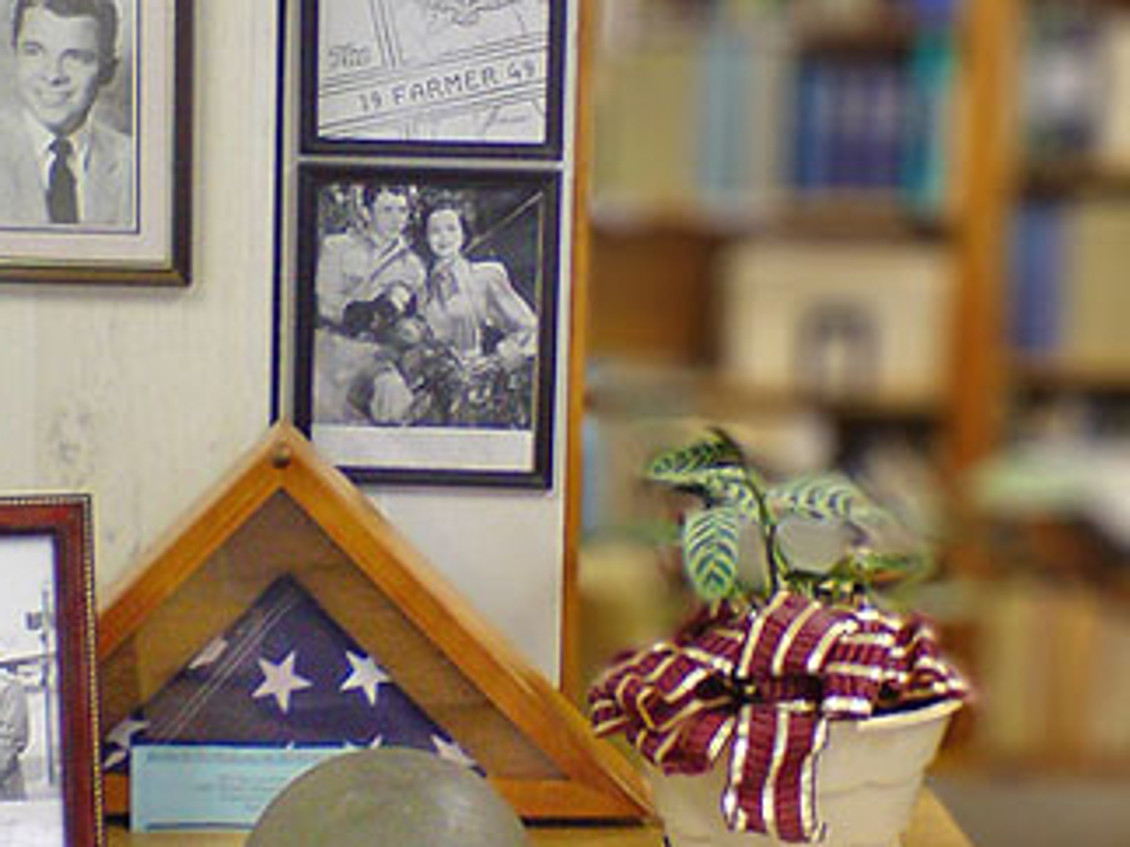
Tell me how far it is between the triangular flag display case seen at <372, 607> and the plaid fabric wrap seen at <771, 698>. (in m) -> Approximately 0.366 m.
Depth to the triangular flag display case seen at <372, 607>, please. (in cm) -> About 260.9 cm from the camera.
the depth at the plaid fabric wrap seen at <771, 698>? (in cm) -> 244.7 cm or so.
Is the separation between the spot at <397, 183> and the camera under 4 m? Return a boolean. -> true
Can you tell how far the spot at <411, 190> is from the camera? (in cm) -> 271.0 cm.
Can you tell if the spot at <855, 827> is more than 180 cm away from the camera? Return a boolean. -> true
